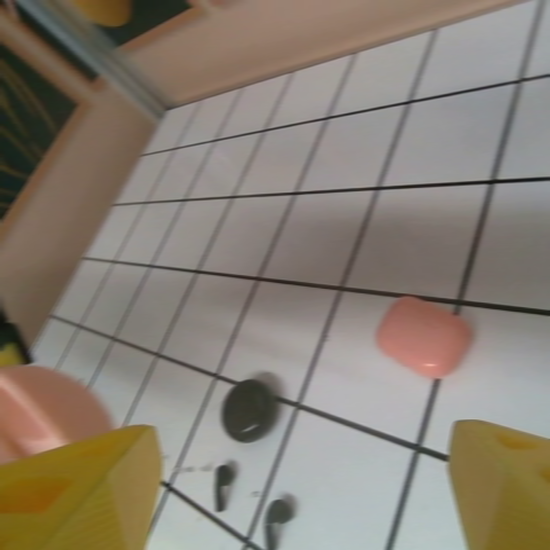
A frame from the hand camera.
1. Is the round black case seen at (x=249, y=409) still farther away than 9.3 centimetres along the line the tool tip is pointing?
Yes.
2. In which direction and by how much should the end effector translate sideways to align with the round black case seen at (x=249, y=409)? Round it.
Left 4 centimetres.
